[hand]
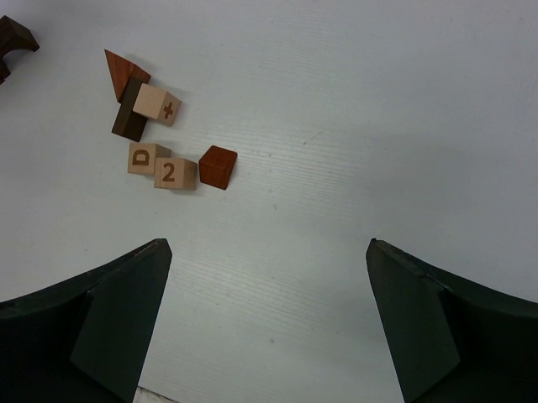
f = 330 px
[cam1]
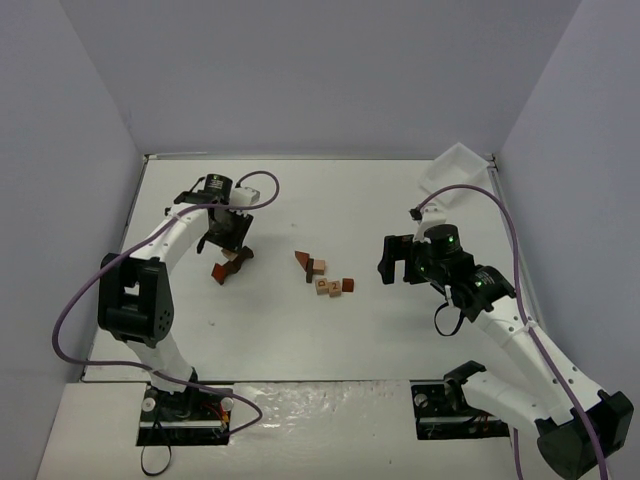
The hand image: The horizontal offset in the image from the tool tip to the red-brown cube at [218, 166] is 1.8 inches to the left.
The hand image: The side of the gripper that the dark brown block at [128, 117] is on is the left.
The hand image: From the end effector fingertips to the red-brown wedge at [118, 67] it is 11.0 inches.
